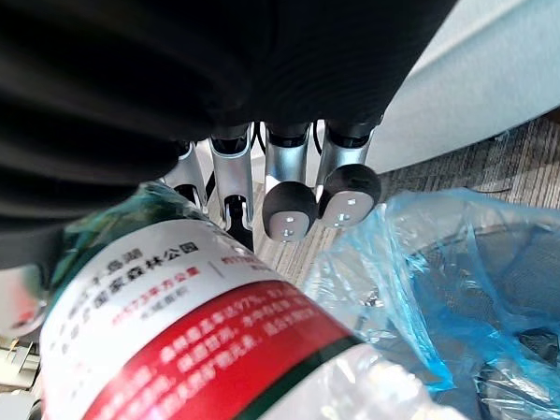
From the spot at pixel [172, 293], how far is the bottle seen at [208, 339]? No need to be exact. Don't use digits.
Fourteen millimetres

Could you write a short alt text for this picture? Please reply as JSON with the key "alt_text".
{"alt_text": "A robotic hand with metal fingers beside a labelled plastic item, with a translucent blue bag nearby"}

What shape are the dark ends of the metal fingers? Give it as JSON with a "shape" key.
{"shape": "rounded"}

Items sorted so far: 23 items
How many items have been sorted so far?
23 items

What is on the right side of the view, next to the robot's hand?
a blue plastic bag

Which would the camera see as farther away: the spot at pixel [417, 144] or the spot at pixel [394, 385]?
The spot at pixel [417, 144]

